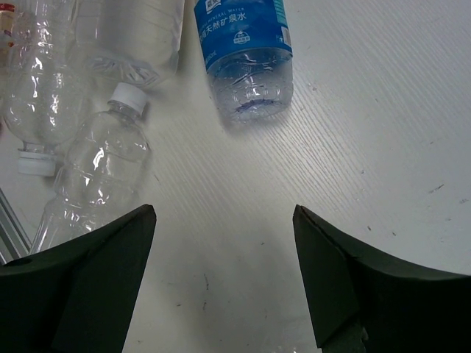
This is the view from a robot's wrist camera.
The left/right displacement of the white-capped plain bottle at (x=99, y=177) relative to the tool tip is 12.2 cm left.
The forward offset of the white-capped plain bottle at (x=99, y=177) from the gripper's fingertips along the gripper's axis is 9.0 cm.
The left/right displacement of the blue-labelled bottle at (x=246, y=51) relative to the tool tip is 1.4 cm right.
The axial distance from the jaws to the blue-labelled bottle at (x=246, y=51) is 14.4 cm.
